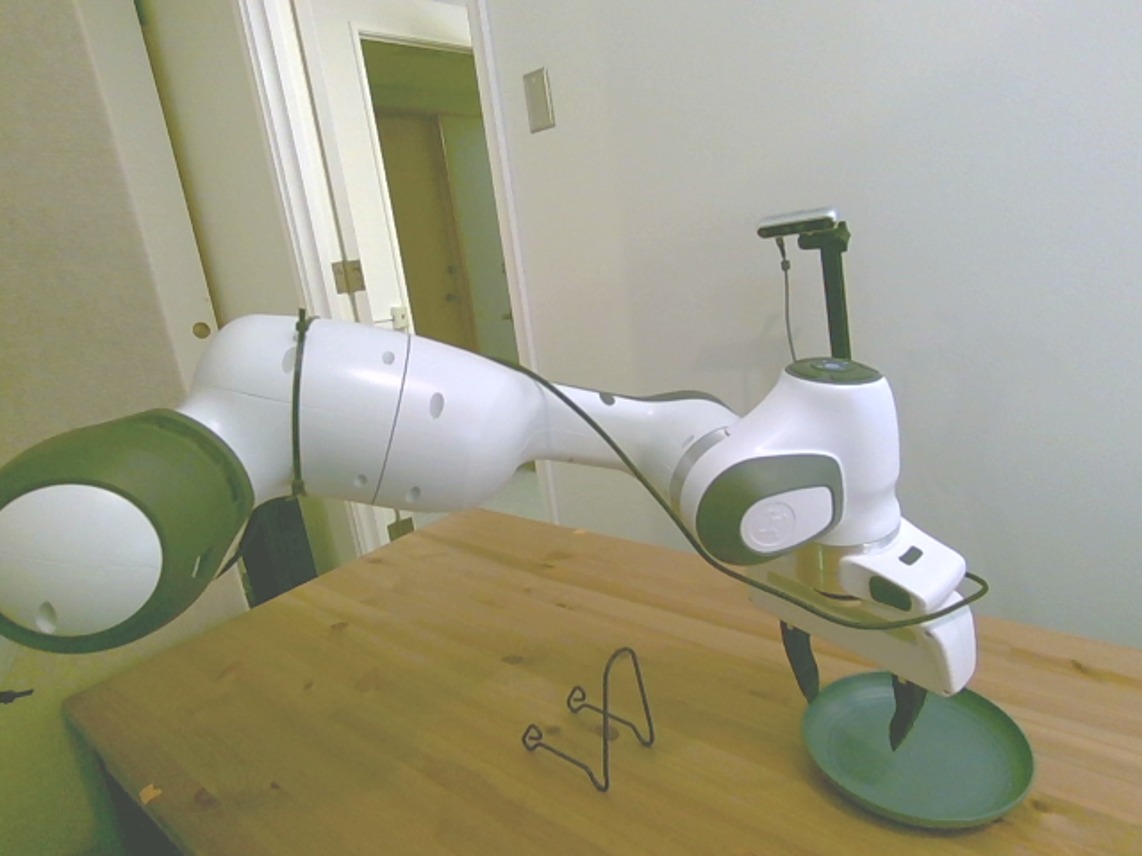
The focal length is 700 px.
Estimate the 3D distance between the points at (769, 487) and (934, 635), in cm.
17.6
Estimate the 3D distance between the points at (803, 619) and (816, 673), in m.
0.086
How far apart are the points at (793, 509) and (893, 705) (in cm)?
23.9
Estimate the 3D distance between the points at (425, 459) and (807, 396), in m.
0.266
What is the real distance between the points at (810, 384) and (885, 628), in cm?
21.3
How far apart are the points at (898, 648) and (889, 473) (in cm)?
14.7
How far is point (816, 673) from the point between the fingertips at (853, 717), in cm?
4.8
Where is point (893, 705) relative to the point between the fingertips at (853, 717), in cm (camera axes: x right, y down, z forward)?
0.8, -3.5, -6.0
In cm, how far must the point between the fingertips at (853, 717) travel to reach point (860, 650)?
10.8
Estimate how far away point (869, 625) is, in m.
0.557
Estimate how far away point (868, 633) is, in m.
0.562
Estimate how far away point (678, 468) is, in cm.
51.2
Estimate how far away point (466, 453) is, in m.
0.392
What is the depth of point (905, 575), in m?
0.506
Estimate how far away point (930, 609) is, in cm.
49.1
